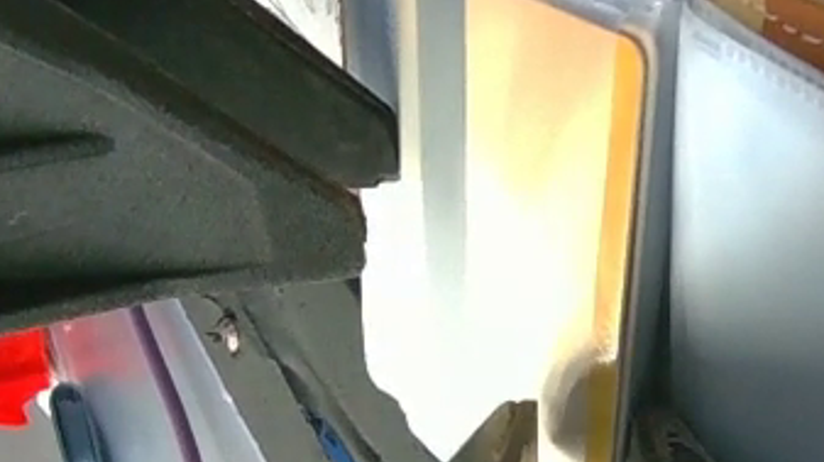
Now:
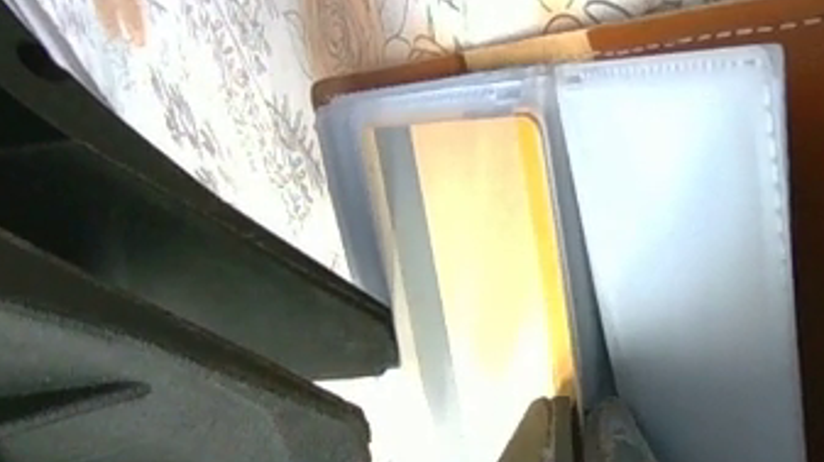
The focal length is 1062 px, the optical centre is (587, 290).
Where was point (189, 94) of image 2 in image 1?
out of view
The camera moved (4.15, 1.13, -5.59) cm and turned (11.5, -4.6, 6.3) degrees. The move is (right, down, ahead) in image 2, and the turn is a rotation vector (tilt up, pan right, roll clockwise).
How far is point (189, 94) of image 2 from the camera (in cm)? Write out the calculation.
Match in image 1: out of view, so can't triangulate
Depth ≈ 31.4 cm
